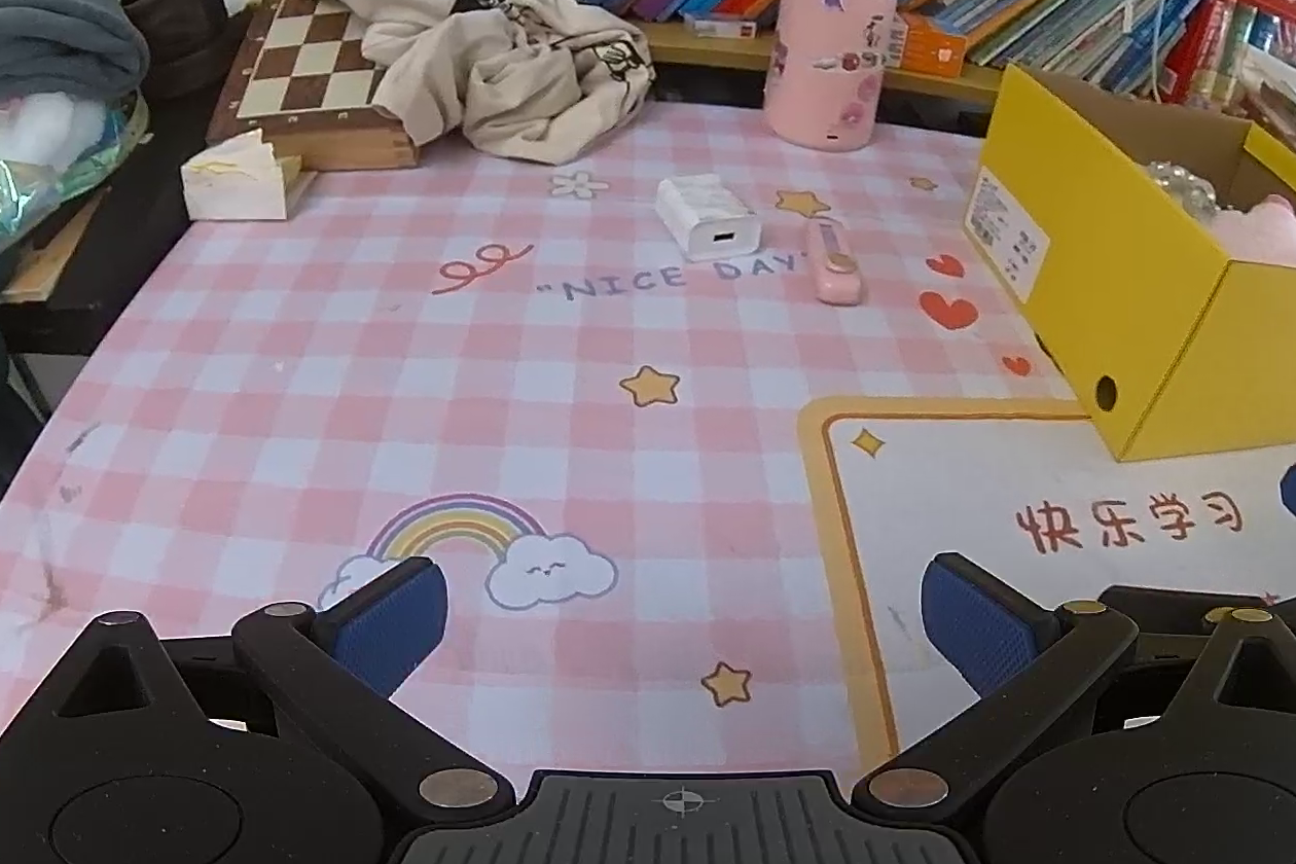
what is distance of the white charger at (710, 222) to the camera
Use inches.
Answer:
It's roughly 16.0 inches from the lens.
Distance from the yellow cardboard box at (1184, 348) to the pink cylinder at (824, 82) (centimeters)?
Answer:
Around 32.6 centimeters.
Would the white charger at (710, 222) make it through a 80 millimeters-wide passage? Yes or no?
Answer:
Yes.
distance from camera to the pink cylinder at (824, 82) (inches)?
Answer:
20.2 inches or so.
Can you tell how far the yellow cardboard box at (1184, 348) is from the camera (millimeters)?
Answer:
Around 281 millimeters.
